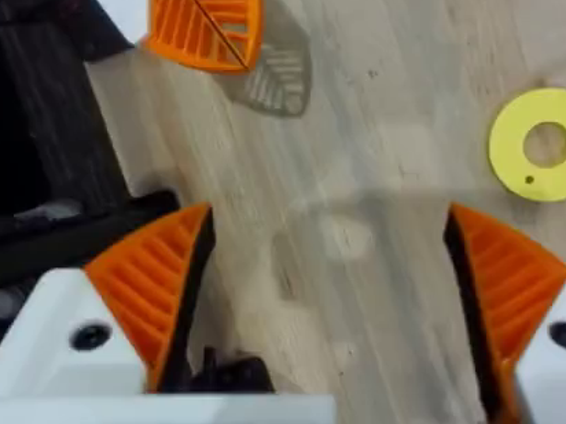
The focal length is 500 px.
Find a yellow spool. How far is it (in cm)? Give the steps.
Location: (550, 104)
Endpoints: (548, 88), (548, 201)
Apparent size = 201 - 88 = 113 px
Real size: about 8.9 cm
Distance from the camera = focal length * real size / apparent size = 500 * 8.9 / 113 = 39.4 cm
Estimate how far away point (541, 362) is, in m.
0.114
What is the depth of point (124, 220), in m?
0.378
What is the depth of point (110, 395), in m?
0.107
